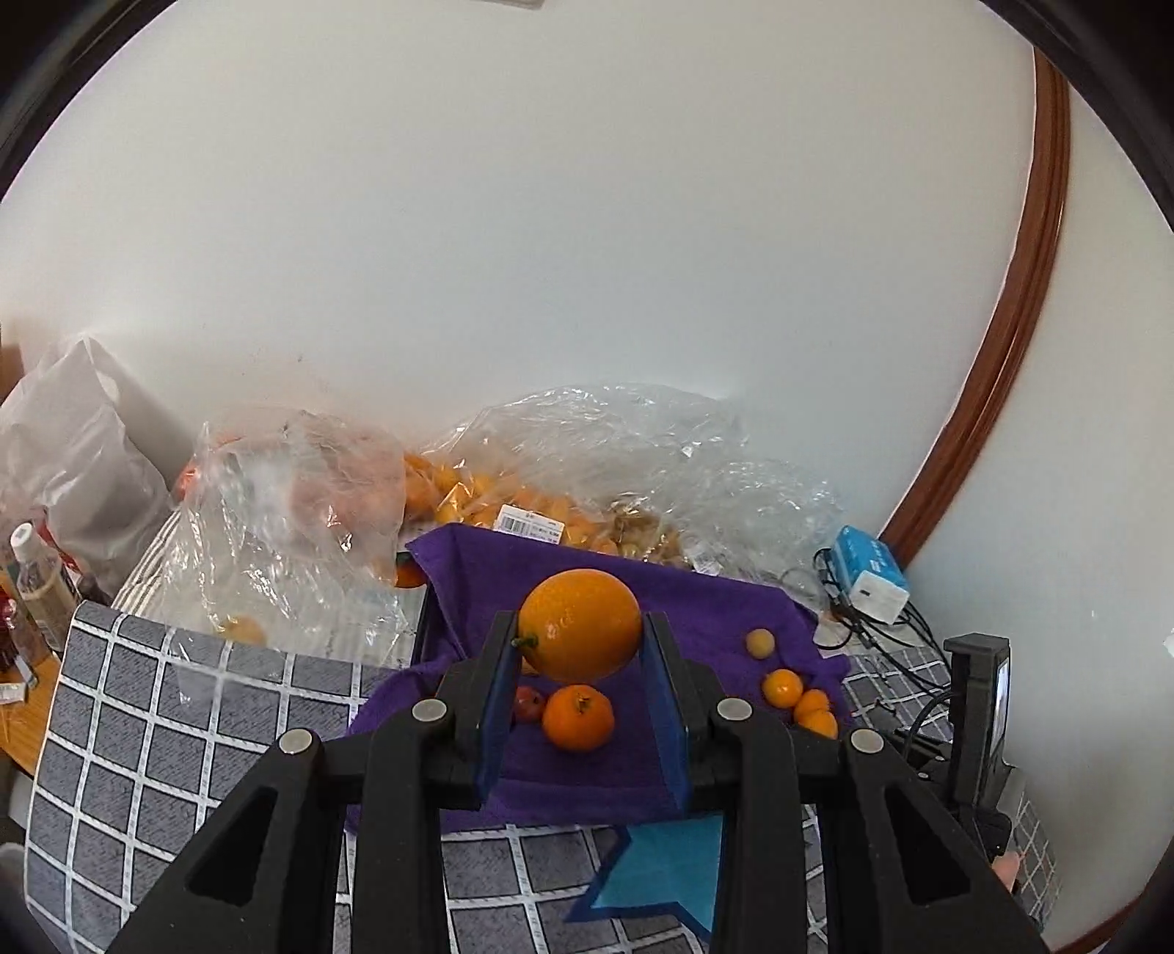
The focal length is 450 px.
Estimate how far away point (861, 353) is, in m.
0.47
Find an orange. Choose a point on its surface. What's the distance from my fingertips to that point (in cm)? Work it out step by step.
Where the fingertips would meet: at (579, 627), depth ~ 13.1 cm
Orange: at (580, 624), depth ~ 10.6 cm
Ahead = object depth - fingertip depth = 10.6 - 13.1 = -2.5 cm
Right of the fingertips ~ 0.0 cm
Down from the fingertips ~ -0.7 cm
Distance = sqrt(ahead**2 + right**2 + down**2) = sqrt((-2.5)**2 + 0.0**2 + (-0.7)**2) = 2.6 cm
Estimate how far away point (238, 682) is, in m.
0.19
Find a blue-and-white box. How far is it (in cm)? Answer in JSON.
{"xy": [866, 571], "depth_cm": 49.1}
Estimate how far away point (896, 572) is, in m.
0.50
